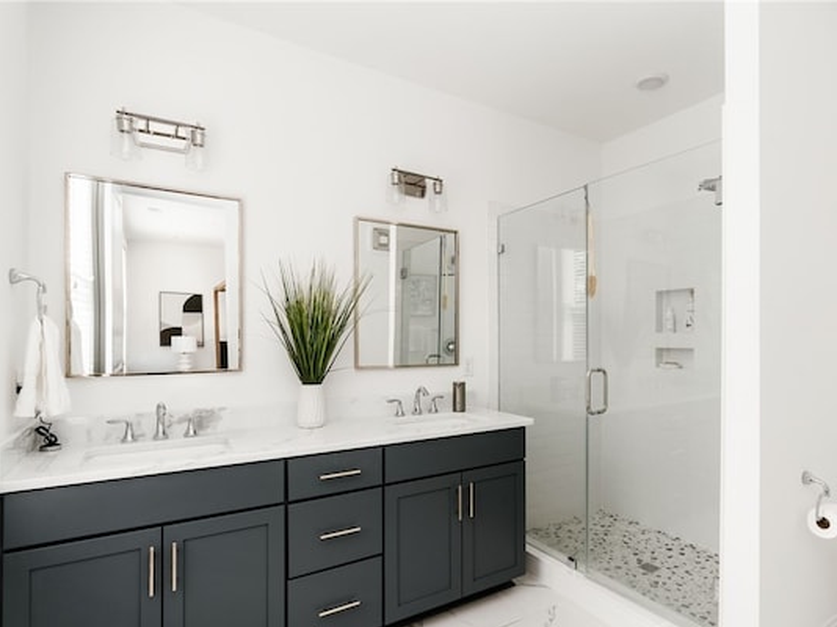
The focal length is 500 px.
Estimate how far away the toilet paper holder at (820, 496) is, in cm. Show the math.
Opposite edges: (803, 470), (822, 519)
Physical size ≈ 19.2 cm
Apparent size = √((822 − 803)² + (519 − 470)²) = 53 px
Depth = focal length × physical size ÷ apparent size = 500 × 19.2 ÷ 53 = 181.1 cm
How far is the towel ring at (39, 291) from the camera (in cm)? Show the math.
Opposite edges: (10, 268), (46, 314)
Physical size ≈ 19.7 cm
Apparent size = √((46 − 10)² + (314 − 268)²) = 58 px
Depth = focal length × physical size ÷ apparent size = 500 × 19.7 ÷ 58 = 169.8 cm
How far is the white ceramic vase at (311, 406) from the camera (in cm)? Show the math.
Opposite edges: (311, 384), (311, 429)
Physical size ≈ 20.4 cm
Apparent size = 429 − 384 = 45 px
Depth = focal length × physical size ÷ apparent size = 500 × 20.4 ÷ 45 = 226.7 cm
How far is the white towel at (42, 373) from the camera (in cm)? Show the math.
Opposite edges: (48, 316), (29, 418)
Physical size ≈ 35.0 cm
Apparent size = √((48 − 29)² + (418 − 316)²) = 104 px
Depth = focal length × physical size ÷ apparent size = 500 × 35.0 ÷ 104 = 168.3 cm
